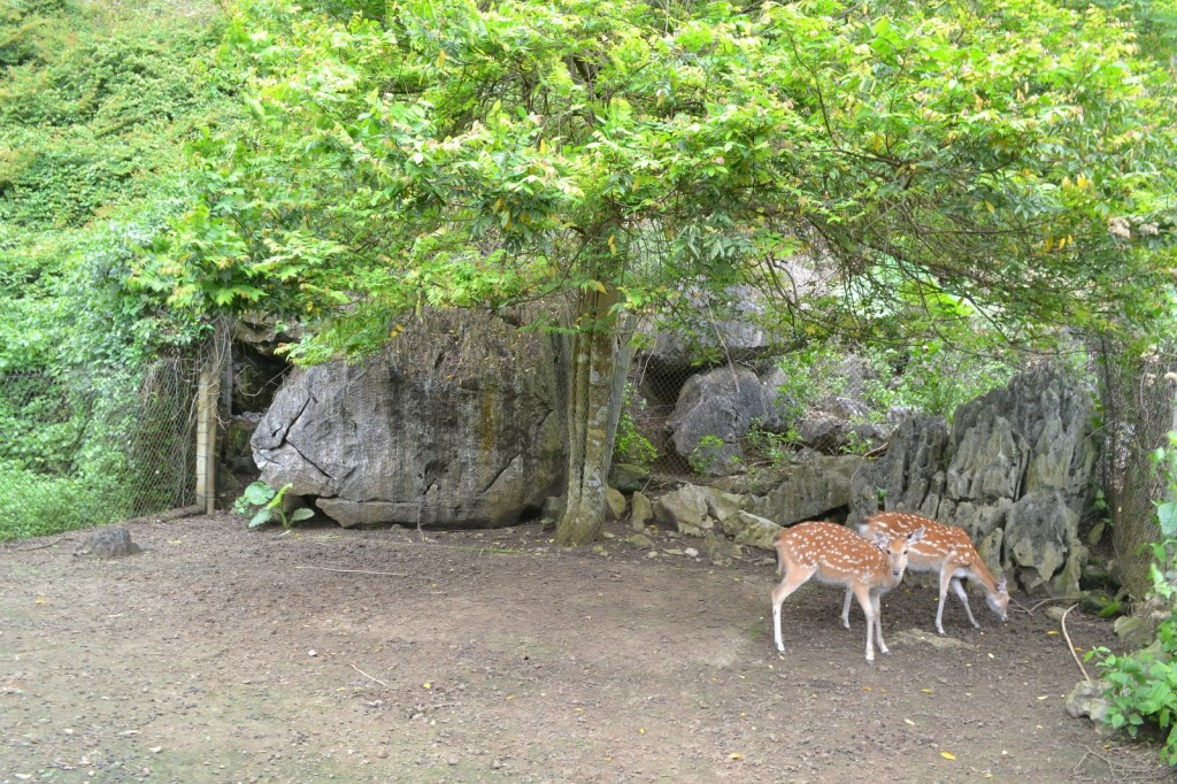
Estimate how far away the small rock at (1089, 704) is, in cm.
557.8
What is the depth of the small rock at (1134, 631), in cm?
649.6
